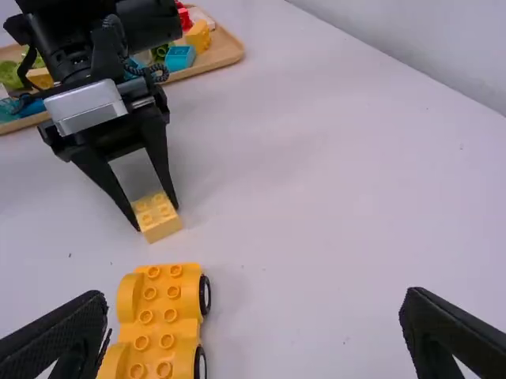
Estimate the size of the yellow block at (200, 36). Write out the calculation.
Actual size ~ 3.4 cm
Edge pixels: (192, 28), (209, 44)
Apparent size = sqrt((209 - 192)**2 + (44 - 28)**2) = 23 px
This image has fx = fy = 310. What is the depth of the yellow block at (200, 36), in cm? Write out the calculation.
Depth = focal length * actual size / apparent size = 310 * 3.4 / 23 = 45.8 cm
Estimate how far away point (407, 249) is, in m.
0.246
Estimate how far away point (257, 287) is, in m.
0.234
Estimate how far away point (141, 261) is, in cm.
25.5
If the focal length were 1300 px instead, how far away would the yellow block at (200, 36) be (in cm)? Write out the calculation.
Depth = focal length * actual size / apparent size = 1300 * 3.4 / 23 = 192.2 cm
